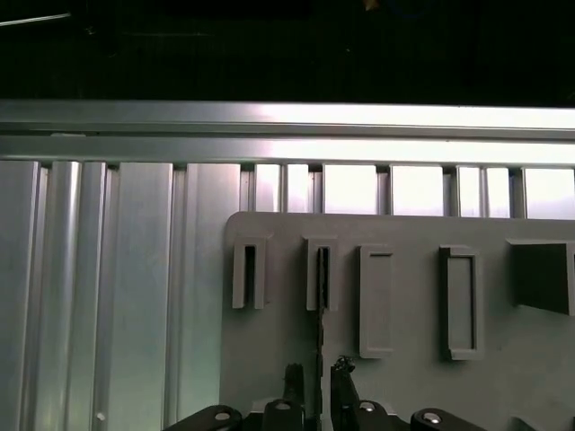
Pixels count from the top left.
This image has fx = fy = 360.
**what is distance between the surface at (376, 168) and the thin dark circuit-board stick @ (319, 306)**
8.9 cm.

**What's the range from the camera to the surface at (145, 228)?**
20.2 cm.

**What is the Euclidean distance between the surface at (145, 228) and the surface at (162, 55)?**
90.5 cm.

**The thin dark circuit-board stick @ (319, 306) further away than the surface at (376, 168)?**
No.

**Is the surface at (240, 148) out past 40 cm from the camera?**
No.

